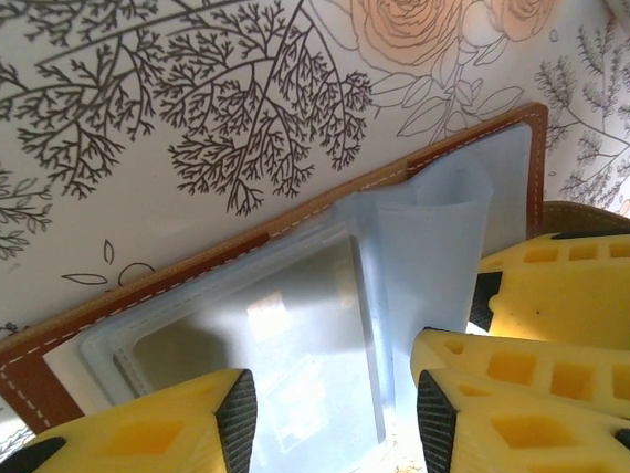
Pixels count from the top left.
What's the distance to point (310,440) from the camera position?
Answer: Depth: 13.3 centimeters.
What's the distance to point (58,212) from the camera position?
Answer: Depth: 7.9 centimeters.
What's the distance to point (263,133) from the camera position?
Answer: Depth: 9.2 centimeters.
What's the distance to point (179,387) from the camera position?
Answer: Depth: 8.1 centimeters.
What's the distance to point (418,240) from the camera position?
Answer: Depth: 10.6 centimeters.
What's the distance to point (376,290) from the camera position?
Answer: Depth: 12.1 centimeters.
